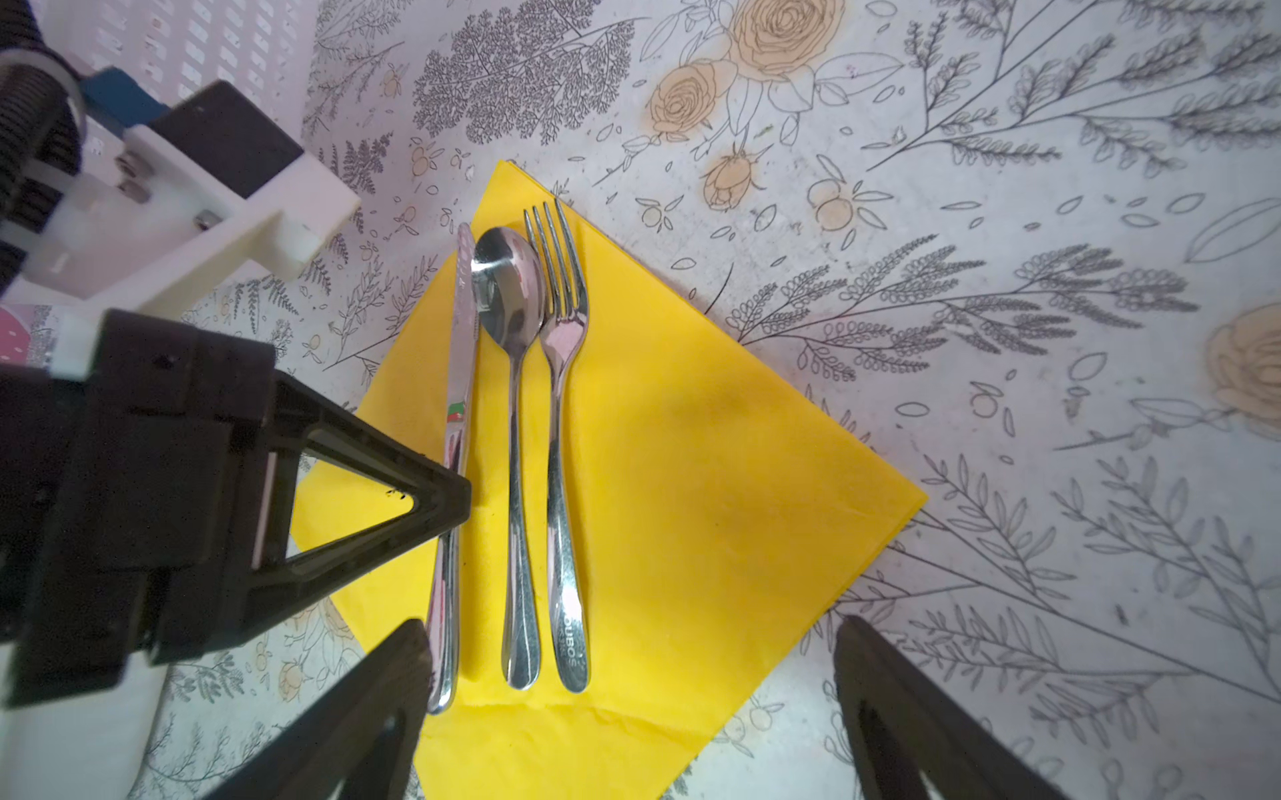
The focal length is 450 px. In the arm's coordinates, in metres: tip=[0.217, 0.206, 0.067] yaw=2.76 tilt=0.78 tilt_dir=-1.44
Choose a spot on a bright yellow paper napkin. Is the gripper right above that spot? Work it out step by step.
Bright yellow paper napkin: at (736, 507)
Going straight down, the gripper lands at: (703, 591)
Error right in the image ≈ 0.012 m
Error up in the image ≈ 0.024 m
Image right, in the arm's axes = (cos(yaw), sin(yaw)) = (cos(2.76), sin(2.76)) = (-0.928, 0.372)
Image up, in the arm's axes = (-sin(yaw), cos(yaw)) = (-0.372, -0.928)
Move = error right · image right + error up · image up = 0.012 · (-0.928, 0.372) + 0.024 · (-0.372, -0.928) = (-0.020, -0.018) m
Target = tip + move = (0.217, 0.206) + (-0.020, -0.018) = (0.197, 0.188) m
Distance to move = √((-0.020)² + (-0.018)²) = 0.027 m
Lined up (within 0.02 m)? 0.027 ≥ 0.02, so no
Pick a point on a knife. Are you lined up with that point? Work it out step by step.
Knife: at (442, 612)
Going straight down, the gripper lands at: (703, 591)
Error right in the image ≈ -0.102 m
Error up in the image ≈ -0.014 m
Image right, in the arm's axes = (cos(yaw), sin(yaw)) = (cos(2.76), sin(2.76)) = (-0.928, 0.372)
Image up, in the arm's axes = (-sin(yaw), cos(yaw)) = (-0.372, -0.928)
Move = error right · image right + error up · image up = -0.102 · (-0.928, 0.372) + (-0.014) · (-0.372, -0.928) = (0.100, -0.025) m
Target = tip + move = (0.217, 0.206) + (0.100, -0.025) = (0.317, 0.181) m
Distance to move = √(0.100² + (-0.025)²) = 0.103 m
Lined up (within 0.02 m)? 0.103 ≥ 0.02, so no
